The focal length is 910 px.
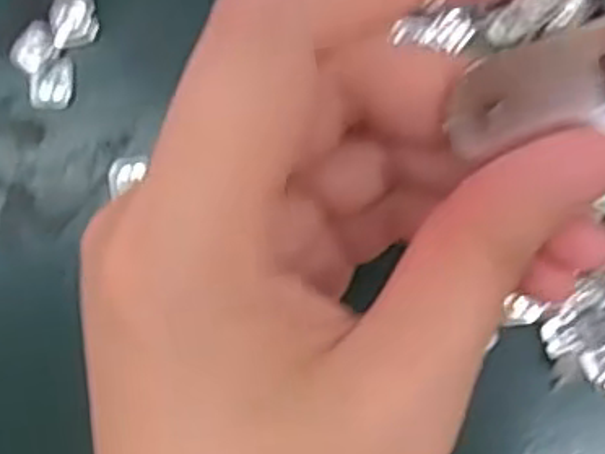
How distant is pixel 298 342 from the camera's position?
0.444ft

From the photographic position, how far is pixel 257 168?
0.412 feet

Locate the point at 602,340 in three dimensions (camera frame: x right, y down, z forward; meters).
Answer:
(0.076, 0.030, 0.233)

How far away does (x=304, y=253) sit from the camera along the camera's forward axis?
0.162 metres

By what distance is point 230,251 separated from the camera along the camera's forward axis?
0.414ft

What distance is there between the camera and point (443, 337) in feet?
0.462

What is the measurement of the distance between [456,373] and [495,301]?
0.044ft

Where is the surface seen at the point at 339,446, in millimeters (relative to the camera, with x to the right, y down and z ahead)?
(5, 34, 135)

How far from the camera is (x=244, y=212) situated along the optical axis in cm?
12.6

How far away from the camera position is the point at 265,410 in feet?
0.427

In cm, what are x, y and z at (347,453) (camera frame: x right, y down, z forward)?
(0.7, 3.5, 13.6)

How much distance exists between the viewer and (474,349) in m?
0.145

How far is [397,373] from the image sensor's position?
138mm
